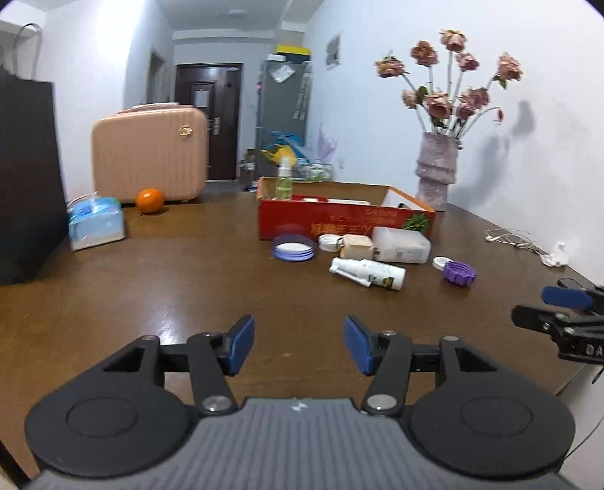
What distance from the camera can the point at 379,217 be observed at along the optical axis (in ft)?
1.537

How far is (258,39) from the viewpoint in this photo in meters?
3.618

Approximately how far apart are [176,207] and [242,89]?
442.2 cm

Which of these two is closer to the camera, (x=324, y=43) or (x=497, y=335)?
(x=497, y=335)

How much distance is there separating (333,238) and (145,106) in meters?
0.593

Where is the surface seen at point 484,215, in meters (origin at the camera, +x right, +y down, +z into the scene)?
(0.624, -0.127, 0.808)

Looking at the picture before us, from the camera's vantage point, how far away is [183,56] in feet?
11.748

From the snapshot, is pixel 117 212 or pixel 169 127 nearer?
pixel 117 212

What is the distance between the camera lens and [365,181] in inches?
68.15

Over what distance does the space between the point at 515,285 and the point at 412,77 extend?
1189 mm

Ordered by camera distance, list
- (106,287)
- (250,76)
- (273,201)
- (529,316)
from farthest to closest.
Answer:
(250,76) → (273,201) → (106,287) → (529,316)

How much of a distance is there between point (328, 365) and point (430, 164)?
72.5cm

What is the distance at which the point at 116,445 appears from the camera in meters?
0.037

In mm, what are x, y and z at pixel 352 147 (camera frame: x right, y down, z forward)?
(365, -750, 1904)

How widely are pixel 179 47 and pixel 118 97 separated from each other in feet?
8.047

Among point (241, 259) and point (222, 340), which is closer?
point (222, 340)

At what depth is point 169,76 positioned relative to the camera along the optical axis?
138.85 inches

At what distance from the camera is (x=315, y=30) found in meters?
2.487

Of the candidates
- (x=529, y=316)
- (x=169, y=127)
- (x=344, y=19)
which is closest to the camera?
(x=529, y=316)

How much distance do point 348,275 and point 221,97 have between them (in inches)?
188.34

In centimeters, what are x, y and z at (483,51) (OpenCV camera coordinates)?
(64.7, -71.2, 64.8)

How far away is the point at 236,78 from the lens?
401.6 centimetres

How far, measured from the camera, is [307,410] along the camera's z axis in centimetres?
5.7
